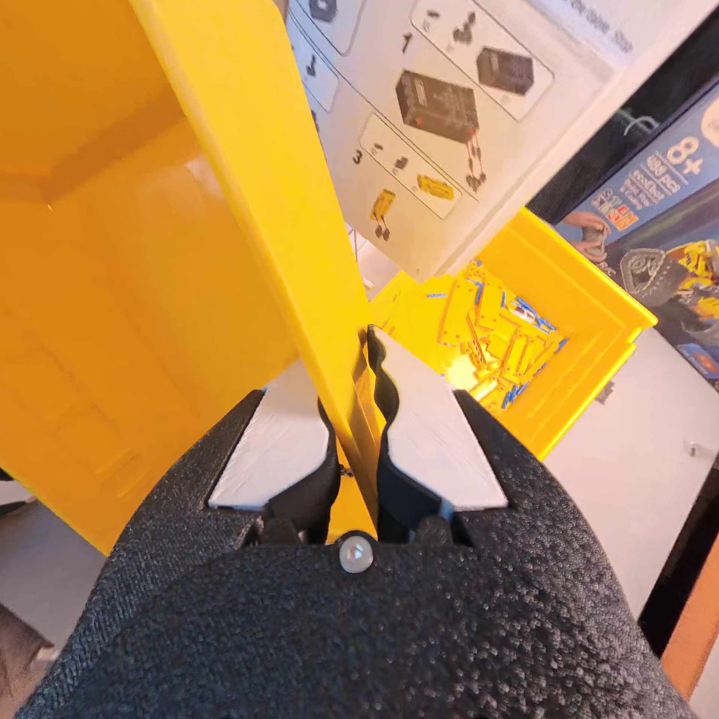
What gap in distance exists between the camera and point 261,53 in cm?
8.7

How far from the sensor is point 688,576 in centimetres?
35.0

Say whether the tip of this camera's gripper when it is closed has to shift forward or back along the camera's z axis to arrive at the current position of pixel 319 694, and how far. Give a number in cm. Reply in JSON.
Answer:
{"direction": "back", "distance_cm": 11.5}

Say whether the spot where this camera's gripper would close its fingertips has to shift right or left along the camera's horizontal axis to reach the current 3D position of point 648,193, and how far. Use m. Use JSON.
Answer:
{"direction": "right", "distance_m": 0.285}

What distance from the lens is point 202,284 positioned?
0.189m

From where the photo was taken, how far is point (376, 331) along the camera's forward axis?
0.127 meters

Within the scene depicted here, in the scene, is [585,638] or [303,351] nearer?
[585,638]

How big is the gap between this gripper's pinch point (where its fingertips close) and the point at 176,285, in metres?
0.129

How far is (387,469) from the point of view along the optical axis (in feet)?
0.232

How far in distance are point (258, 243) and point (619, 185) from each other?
0.413 meters

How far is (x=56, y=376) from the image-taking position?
7.06 inches

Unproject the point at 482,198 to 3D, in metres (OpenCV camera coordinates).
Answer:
(0.068, -0.090, 0.168)

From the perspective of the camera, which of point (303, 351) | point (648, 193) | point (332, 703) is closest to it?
point (332, 703)

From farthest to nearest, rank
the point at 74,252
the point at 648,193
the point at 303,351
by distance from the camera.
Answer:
the point at 648,193 > the point at 74,252 > the point at 303,351

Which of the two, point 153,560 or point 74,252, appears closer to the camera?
point 153,560

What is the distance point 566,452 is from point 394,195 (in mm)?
367

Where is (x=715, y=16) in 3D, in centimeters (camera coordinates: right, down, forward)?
(129.3, -124.8, 109.7)

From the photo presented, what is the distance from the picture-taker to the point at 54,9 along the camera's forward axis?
112 millimetres

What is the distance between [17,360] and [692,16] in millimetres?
333

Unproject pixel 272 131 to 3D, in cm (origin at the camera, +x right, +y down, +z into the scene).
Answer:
(-2.4, -6.3, 8.3)

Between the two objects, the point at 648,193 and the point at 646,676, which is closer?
the point at 646,676

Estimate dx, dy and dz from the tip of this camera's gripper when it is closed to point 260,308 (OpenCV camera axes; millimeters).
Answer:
(-61, -17, 34)

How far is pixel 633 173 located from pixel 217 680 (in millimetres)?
449

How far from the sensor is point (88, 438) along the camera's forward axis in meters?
0.190

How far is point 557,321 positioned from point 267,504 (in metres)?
0.420

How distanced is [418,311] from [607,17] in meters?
0.283

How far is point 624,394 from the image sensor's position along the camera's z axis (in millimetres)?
383
